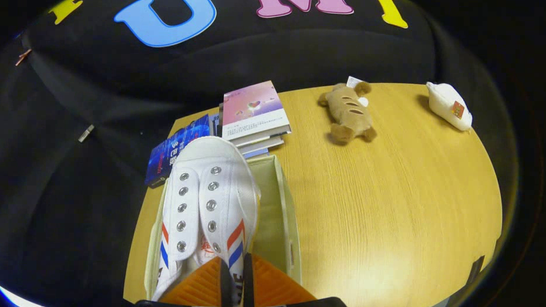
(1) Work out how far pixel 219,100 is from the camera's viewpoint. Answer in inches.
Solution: 30.3 in, roughly.
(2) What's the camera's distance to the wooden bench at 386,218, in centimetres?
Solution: Approximately 31.8 cm.
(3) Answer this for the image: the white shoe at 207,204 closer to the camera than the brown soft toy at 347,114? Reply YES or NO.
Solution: YES
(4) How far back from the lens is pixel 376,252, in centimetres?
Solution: Pixel 376,252 sits about 27.7 cm away.
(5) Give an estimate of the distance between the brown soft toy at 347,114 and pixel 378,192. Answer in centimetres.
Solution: It's about 22.5 cm.
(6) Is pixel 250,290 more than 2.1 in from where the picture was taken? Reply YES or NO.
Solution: YES
